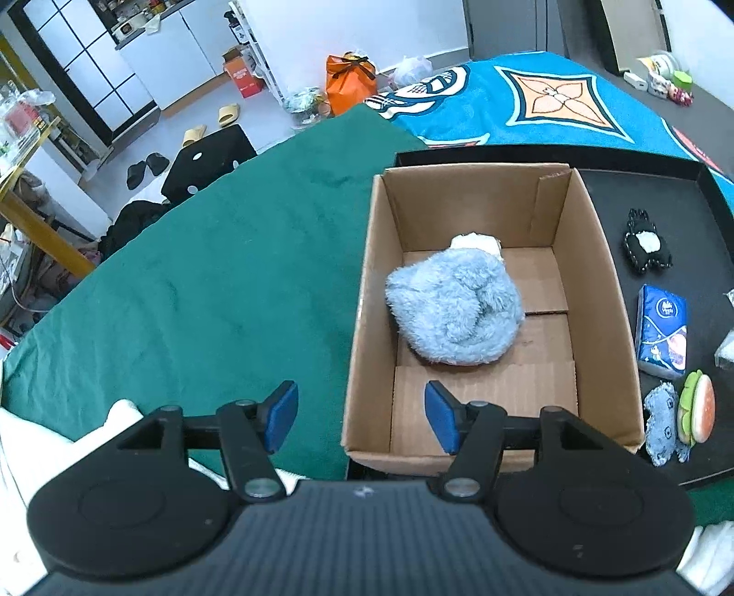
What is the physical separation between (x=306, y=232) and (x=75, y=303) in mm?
464

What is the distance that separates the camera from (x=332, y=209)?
0.374 metres

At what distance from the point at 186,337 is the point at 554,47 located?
137.0 centimetres

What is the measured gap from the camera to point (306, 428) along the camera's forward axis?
267mm

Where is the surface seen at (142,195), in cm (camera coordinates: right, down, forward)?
(-108.6, -54.9, 137.5)

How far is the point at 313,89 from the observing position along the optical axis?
1102 mm

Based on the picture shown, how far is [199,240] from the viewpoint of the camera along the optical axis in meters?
0.416

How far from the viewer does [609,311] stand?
0.519 ft

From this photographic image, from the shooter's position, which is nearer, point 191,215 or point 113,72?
point 191,215

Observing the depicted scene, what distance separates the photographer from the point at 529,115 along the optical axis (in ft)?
1.210

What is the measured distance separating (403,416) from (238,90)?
1.975m

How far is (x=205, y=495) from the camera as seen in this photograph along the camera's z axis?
0.053 meters

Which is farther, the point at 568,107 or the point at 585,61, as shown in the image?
the point at 585,61

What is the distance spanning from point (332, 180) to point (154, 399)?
0.332 metres

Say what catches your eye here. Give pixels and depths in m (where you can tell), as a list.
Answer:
- fluffy light-blue plush (453,311): 0.197 m
- green cloth (220,275): 0.376 m
- burger toy (698,405)
- small blue-grey plush (661,423)
- cardboard box (595,284): 0.177 m

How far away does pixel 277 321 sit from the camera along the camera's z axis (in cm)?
32.5

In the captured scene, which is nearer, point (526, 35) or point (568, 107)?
point (568, 107)

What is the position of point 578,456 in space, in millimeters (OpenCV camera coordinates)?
(49, 34, 61)
